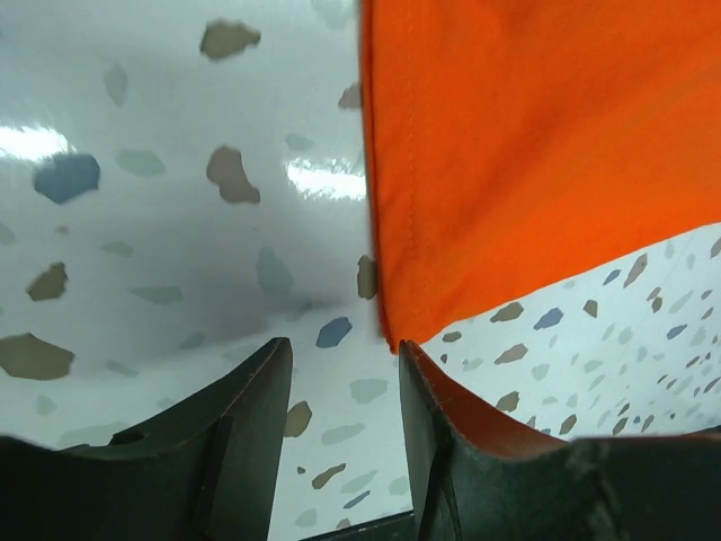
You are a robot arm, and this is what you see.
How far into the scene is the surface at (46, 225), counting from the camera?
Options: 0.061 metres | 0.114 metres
0.114 metres
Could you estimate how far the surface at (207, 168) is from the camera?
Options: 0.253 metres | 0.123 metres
0.123 metres
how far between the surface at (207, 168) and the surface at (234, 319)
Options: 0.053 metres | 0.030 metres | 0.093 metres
0.053 metres
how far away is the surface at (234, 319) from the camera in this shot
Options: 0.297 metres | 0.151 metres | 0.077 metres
0.151 metres
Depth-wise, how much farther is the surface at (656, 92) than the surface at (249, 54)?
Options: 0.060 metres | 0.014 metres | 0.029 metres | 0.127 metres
0.060 metres
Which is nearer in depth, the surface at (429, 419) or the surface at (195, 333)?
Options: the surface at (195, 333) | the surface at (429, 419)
the surface at (429, 419)
